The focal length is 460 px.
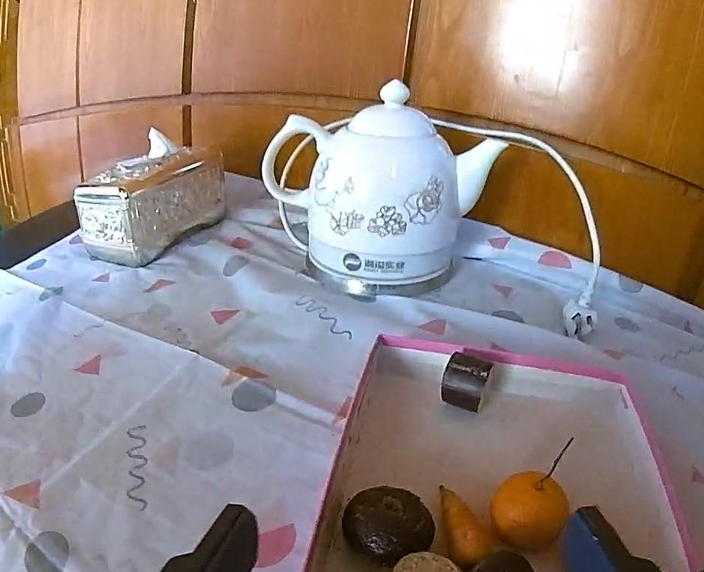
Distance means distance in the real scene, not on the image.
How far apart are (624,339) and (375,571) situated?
34.4 centimetres

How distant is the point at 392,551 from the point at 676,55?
20.77 inches

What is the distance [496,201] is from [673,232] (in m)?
0.21

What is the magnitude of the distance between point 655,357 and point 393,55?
0.45 metres

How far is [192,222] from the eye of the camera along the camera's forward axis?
549mm

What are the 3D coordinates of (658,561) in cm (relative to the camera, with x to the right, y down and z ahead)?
(16.6, 14.3, 17.4)

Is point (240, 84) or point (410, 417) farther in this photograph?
point (240, 84)

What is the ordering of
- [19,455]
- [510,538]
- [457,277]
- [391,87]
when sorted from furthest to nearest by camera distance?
1. [457,277]
2. [391,87]
3. [19,455]
4. [510,538]

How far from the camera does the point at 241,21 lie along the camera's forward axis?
59.1 cm

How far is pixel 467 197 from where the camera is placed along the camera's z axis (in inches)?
16.97

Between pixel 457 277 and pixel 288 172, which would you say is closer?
pixel 457 277

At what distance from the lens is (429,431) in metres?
0.27

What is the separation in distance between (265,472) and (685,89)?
0.53 meters

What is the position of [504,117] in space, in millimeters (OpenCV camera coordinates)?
(166, -201, 485)

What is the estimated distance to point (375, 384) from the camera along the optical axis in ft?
1.00

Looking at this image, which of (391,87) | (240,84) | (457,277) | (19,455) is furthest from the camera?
(240,84)

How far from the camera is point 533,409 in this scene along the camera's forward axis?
0.951 feet

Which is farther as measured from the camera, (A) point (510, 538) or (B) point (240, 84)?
(B) point (240, 84)

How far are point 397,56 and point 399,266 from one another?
285 mm

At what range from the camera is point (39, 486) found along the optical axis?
213mm

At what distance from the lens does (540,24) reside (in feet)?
1.38

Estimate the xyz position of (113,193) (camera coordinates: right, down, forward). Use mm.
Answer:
(-265, -114, 457)

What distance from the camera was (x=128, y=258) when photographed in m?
0.48
